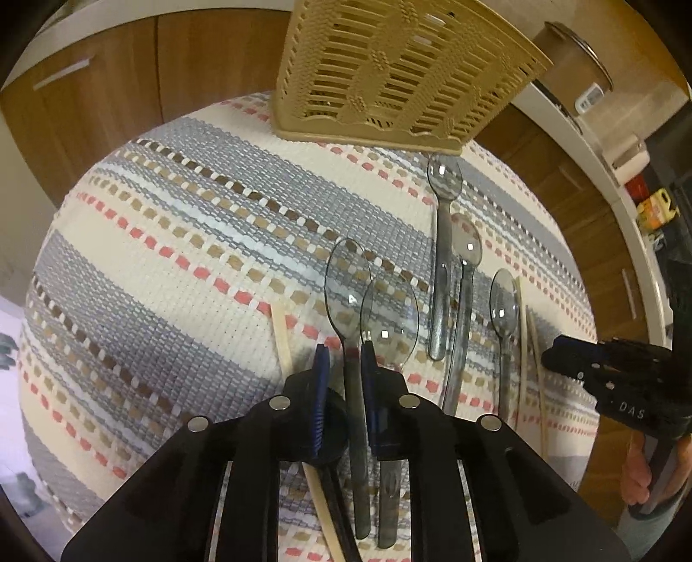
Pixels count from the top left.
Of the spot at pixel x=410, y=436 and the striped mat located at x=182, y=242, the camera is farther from the striped mat located at x=182, y=242.
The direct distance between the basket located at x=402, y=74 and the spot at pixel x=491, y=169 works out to 17.2 centimeters.
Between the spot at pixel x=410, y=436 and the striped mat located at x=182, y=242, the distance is 14.2 centimeters.
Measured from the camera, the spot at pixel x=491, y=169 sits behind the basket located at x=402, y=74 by 11.8 centimeters.
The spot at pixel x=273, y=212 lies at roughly 14.9 centimeters from the camera.
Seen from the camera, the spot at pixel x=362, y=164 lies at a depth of 18.3 centimeters.
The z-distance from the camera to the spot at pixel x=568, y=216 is 56.7 centimeters.
